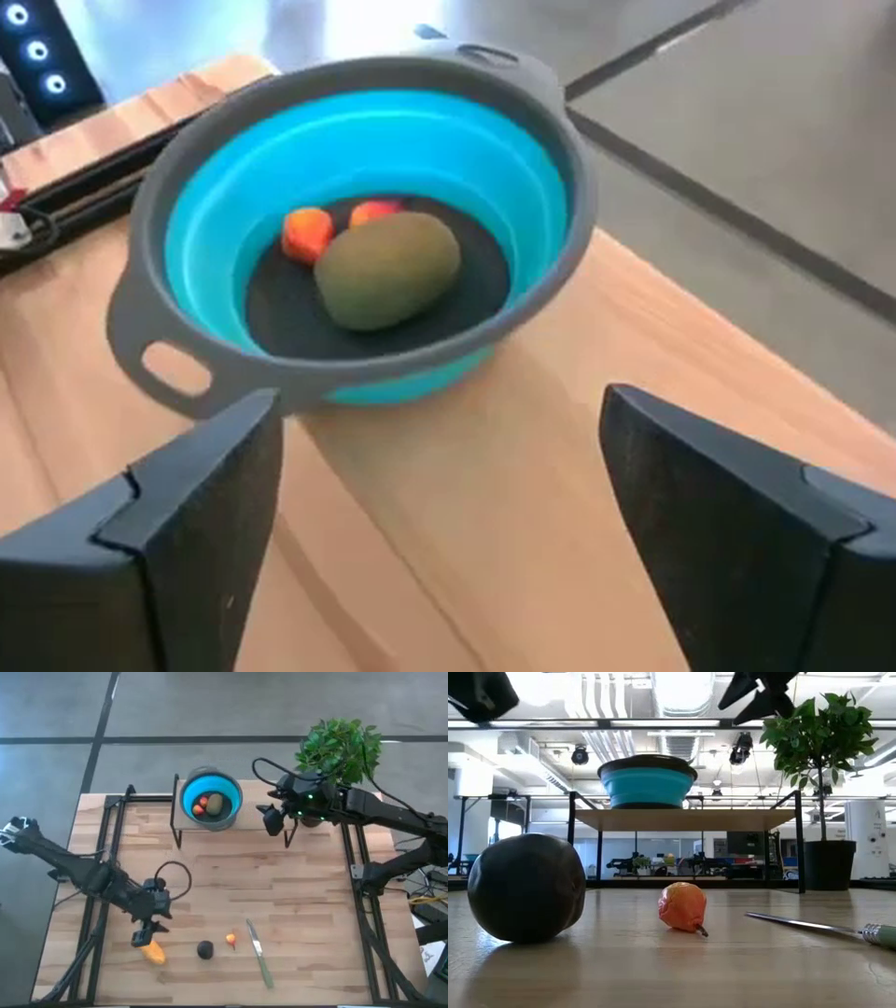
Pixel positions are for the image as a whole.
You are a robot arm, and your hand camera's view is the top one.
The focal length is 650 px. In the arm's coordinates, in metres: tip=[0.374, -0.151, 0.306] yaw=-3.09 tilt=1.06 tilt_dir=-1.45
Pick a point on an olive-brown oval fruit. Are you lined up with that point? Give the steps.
Olive-brown oval fruit: pixel (384, 274)
Spot straight below the gripper: (486, 655)
Error right in the image ≈ -0.031 m
Error up in the image ≈ 0.144 m
Image right, in the arm's axes = (cos(yaw), sin(yaw)) = (cos(-3.09), sin(-3.09)) = (-0.999, -0.052)
Image up, in the arm's axes = (-sin(yaw), cos(yaw)) = (0.052, -0.999)
Move = error right × image right + error up × image up = -0.031 × (-0.999, -0.052) + 0.144 × (0.052, -0.999) = (0.038, -0.142) m
Target = tip + move = (0.374, -0.151) + (0.038, -0.142) = (0.412, -0.293) m
Distance to move = √(0.038² + (-0.142)²) = 0.147 m
Lined up (within 0.02 m)? 0.147 ≥ 0.02, so no
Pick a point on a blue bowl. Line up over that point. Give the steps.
Blue bowl: pixel (549, 159)
Spot straight below the gripper: (486, 655)
Error right in the image ≈ 0.048 m
Error up in the image ≈ 0.193 m
Image right, in the arm's axes = (cos(yaw), sin(yaw)) = (cos(-3.09), sin(-3.09)) = (-0.999, -0.052)
Image up, in the arm's axes = (-sin(yaw), cos(yaw)) = (0.052, -0.999)
Move = error right × image right + error up × image up = 0.048 × (-0.999, -0.052) + 0.193 × (0.052, -0.999) = (-0.038, -0.195) m
Target = tip + move = (0.374, -0.151) + (-0.038, -0.195) = (0.336, -0.346) m
Distance to move = √((-0.038)² + (-0.195)²) = 0.199 m
Lined up to begin with (within 0.02 m)? 0.199 ≥ 0.02, so no
